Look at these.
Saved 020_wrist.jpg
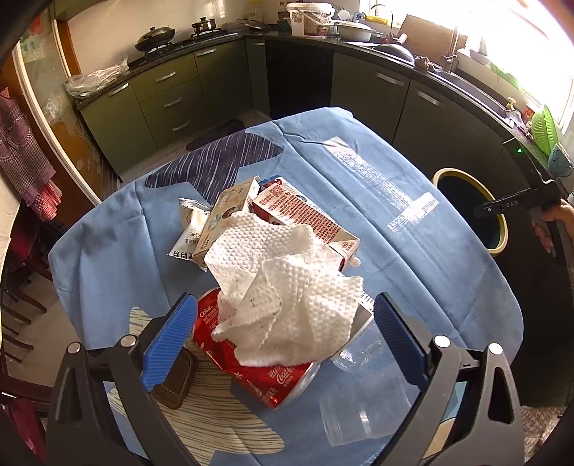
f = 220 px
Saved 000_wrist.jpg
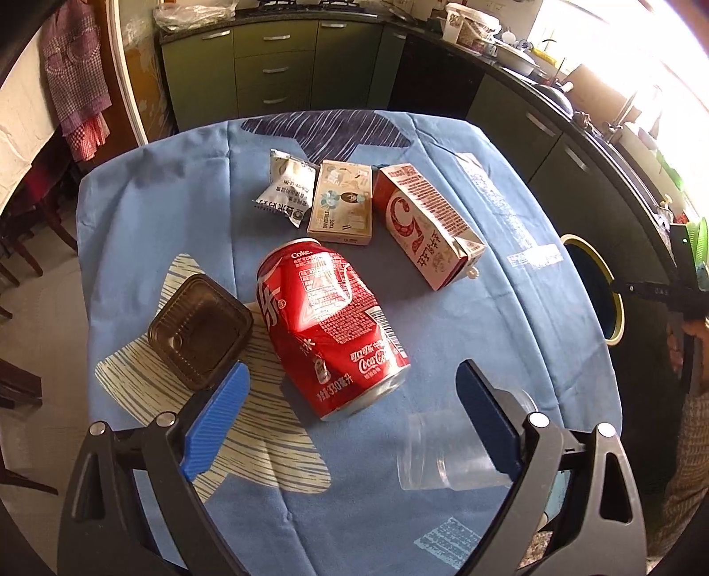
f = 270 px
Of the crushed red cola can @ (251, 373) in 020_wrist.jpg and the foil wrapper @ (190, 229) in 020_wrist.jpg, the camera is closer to the crushed red cola can.
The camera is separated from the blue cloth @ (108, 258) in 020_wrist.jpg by 253 mm.
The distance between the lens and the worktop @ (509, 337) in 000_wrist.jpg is 229 mm.
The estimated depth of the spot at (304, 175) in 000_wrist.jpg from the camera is 245 mm.
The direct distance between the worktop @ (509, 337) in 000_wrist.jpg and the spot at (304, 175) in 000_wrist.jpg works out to 255 mm.
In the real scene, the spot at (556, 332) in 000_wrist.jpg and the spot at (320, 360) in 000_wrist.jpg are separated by 267 mm, point to point.
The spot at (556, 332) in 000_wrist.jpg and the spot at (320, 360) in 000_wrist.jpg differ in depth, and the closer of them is the spot at (320, 360) in 000_wrist.jpg.
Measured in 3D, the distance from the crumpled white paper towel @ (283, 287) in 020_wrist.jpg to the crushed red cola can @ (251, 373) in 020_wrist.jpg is 74 mm.
